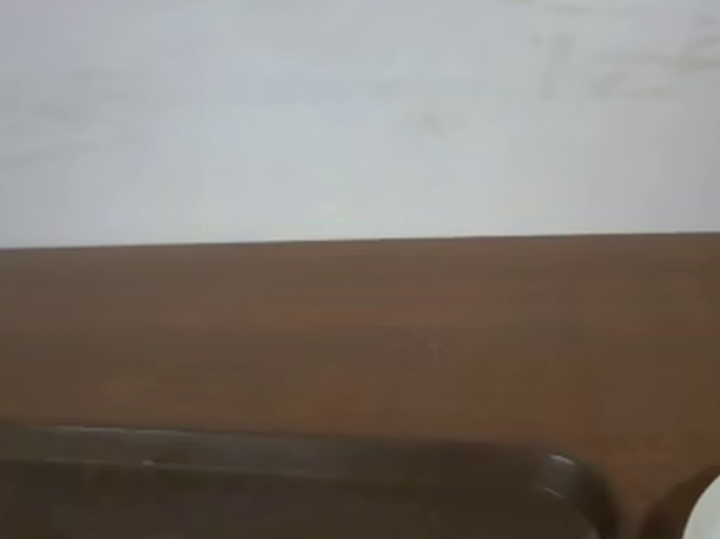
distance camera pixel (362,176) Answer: approximately 62.8 cm
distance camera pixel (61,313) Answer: approximately 58.4 cm
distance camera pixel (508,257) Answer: approximately 58.3 cm
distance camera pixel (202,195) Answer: approximately 66.4 cm
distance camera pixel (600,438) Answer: approximately 37.2 cm
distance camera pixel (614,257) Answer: approximately 56.0 cm
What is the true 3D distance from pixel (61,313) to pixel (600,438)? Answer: approximately 40.7 cm
